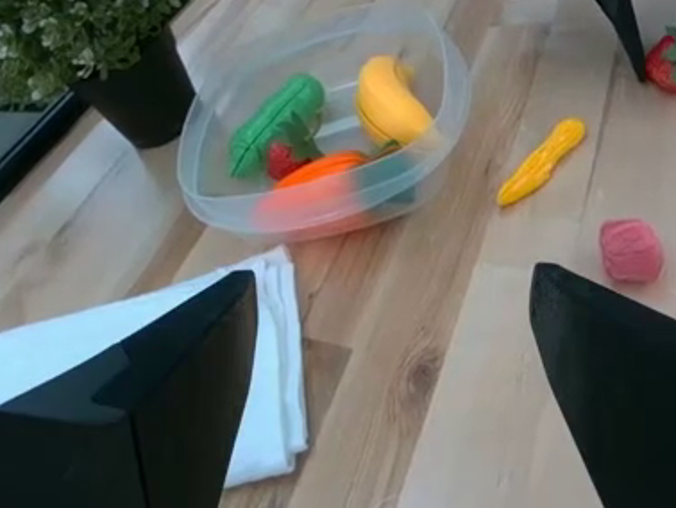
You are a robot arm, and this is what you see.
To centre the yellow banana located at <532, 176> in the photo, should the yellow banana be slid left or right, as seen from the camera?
left

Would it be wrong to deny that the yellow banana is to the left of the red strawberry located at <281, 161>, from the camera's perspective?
no

